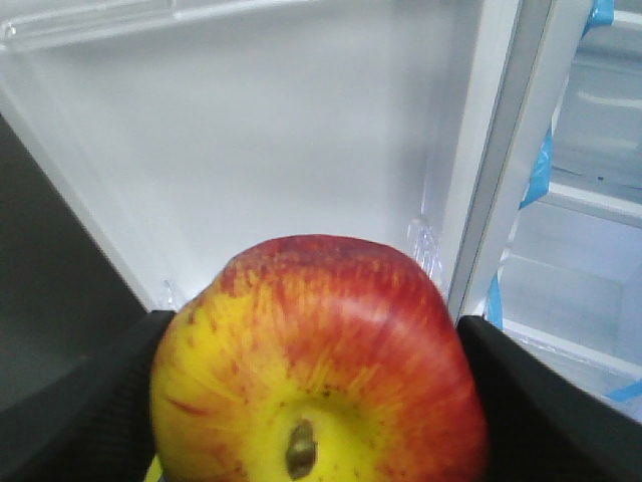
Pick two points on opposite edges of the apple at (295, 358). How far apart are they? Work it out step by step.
Real size ≈ 6.0 cm
Endpoints: (154, 358), (464, 358)
Size in pixels = 464 - 154 = 310 px
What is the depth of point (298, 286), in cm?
8.8
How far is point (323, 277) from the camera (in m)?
0.090
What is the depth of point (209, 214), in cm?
48.2
